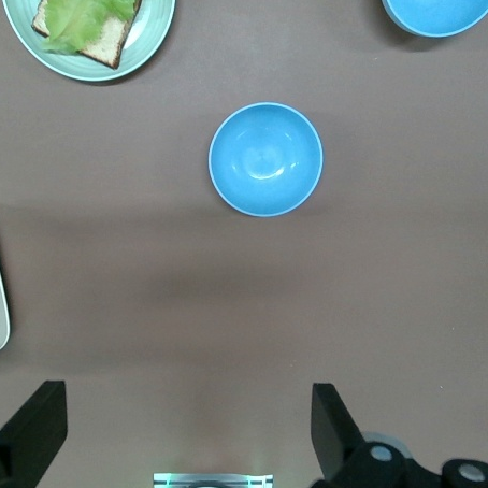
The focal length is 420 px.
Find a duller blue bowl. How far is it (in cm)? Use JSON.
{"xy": [267, 158], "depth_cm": 52.8}
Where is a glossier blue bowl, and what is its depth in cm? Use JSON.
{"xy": [443, 0], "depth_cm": 48.2}
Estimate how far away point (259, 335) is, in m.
0.607
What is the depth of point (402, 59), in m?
0.509
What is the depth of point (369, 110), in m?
0.525
